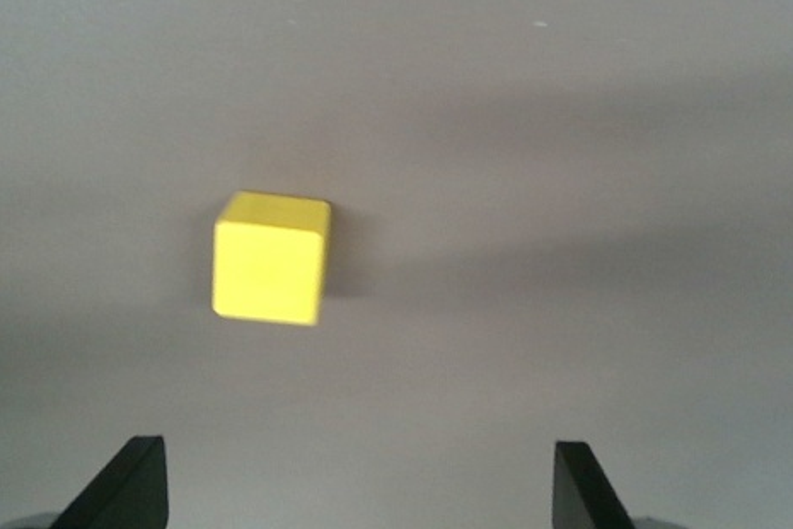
- fingertip distance (the yellow block at x=266, y=236): 16 cm
